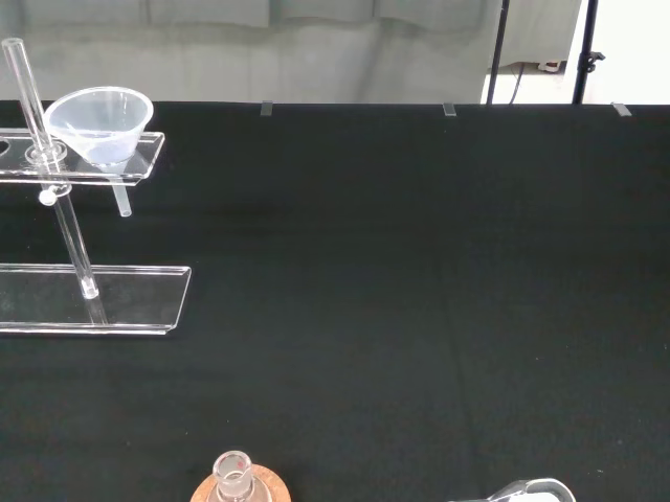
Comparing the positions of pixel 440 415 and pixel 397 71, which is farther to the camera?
pixel 397 71

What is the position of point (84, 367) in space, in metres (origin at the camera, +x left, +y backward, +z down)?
(0.247, -0.629, 0.113)

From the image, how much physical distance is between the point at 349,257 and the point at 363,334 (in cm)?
12.4

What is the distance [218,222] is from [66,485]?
0.37 m

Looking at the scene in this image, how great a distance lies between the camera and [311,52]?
1383 millimetres

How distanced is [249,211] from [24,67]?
34.6cm

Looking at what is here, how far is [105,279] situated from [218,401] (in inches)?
8.67

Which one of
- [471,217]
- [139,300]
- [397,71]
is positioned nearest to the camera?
[139,300]

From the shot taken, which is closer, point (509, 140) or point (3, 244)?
point (3, 244)

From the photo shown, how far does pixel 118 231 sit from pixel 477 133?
0.55m

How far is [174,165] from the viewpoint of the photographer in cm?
90.7

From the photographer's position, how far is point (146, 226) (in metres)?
0.80

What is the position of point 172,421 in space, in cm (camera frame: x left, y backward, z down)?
(15.0, -58.4, 15.5)

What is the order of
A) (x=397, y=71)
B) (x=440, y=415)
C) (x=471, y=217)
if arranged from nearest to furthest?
(x=440, y=415) < (x=471, y=217) < (x=397, y=71)

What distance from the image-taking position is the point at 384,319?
68.7cm

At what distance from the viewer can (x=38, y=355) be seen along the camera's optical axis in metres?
0.64

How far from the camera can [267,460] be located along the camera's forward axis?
0.56 meters

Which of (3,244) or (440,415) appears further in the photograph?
(3,244)

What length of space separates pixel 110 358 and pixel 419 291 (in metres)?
0.33

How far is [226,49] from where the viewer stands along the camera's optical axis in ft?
4.49

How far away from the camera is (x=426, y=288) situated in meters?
0.73

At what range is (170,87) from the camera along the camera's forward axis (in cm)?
143.0

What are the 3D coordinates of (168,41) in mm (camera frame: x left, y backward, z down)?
(356, -1351, -443)
